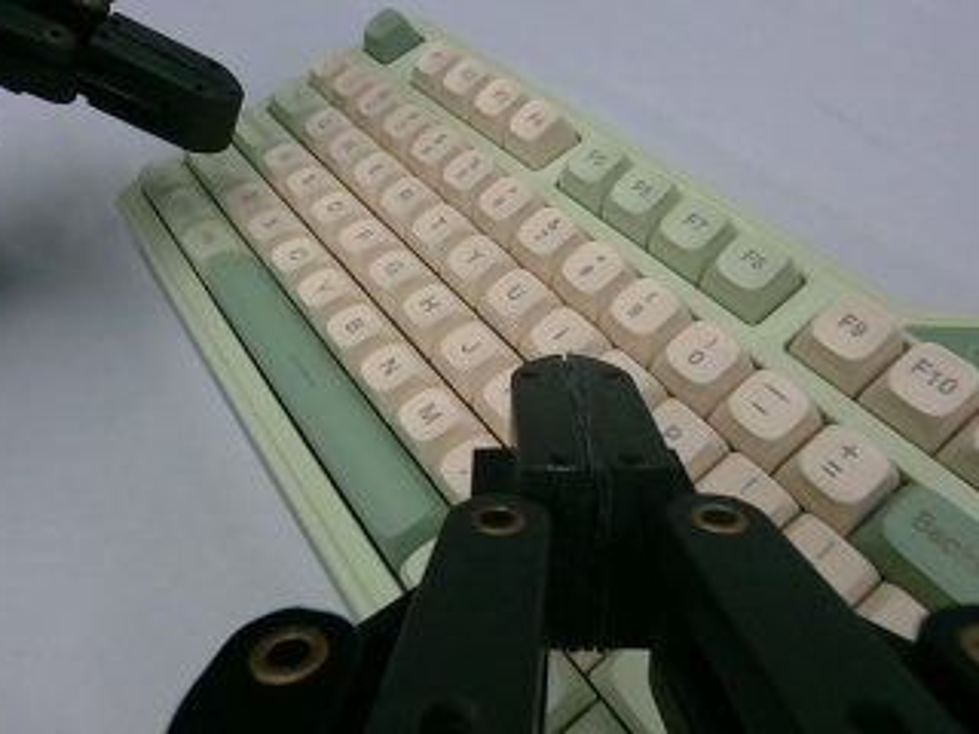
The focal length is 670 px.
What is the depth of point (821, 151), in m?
0.23
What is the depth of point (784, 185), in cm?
22.8
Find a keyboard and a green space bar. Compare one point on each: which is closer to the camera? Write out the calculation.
Keyboard: at (429, 233), depth ≈ 19.6 cm
Green space bar: at (383, 484), depth ≈ 15.4 cm
Comparison: 15.4 < 19.6
Closer: green space bar
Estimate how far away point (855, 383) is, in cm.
14.5
